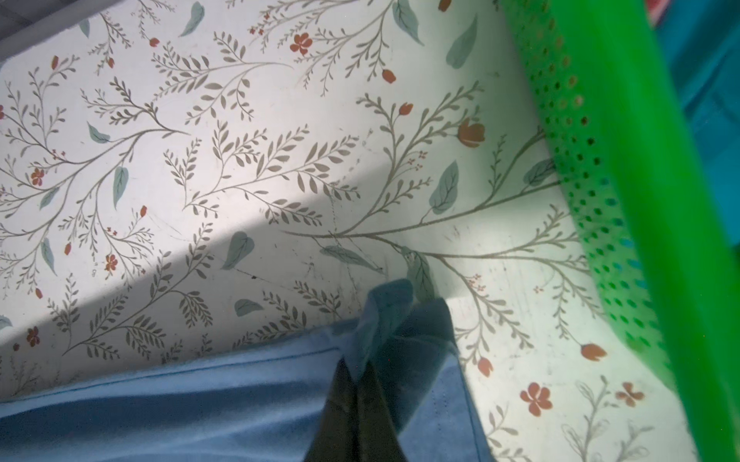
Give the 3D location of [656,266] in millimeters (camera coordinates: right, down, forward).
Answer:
(70, 9, 61)

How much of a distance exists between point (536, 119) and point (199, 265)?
0.243 m

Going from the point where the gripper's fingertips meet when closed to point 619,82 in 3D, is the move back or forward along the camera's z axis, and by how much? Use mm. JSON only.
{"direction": "back", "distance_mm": 34}

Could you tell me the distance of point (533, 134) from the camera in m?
0.150

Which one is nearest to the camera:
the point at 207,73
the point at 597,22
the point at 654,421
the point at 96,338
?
the point at 597,22

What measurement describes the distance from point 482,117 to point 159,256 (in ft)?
0.815

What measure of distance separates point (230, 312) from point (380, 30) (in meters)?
0.209

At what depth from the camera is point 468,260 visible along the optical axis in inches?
6.19

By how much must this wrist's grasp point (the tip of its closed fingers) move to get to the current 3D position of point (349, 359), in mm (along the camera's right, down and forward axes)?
(-2, -8, -6)

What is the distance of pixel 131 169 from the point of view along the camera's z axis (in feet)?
0.683

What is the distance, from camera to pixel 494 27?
0.154 m

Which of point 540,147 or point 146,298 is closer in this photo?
point 540,147

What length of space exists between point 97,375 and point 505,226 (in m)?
0.330

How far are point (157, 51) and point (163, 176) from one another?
9.2cm

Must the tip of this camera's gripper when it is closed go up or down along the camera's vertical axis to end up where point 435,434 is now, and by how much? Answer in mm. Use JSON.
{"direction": "down", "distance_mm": 68}

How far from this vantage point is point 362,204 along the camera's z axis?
0.559 ft

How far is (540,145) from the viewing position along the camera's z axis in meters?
0.149

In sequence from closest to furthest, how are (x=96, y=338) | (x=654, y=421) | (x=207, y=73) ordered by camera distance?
(x=654, y=421), (x=207, y=73), (x=96, y=338)

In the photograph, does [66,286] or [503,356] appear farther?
[66,286]

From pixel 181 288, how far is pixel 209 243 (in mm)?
41

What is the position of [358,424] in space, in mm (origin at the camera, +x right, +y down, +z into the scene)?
(0, 49, 67)

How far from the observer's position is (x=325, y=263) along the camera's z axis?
0.175 metres

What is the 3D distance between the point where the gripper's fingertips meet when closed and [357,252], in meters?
0.084

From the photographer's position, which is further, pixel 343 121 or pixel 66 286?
pixel 66 286

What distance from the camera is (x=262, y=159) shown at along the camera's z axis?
0.185m

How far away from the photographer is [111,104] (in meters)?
0.212

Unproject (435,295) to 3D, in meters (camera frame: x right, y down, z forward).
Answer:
(0.048, 0.041, 0.161)
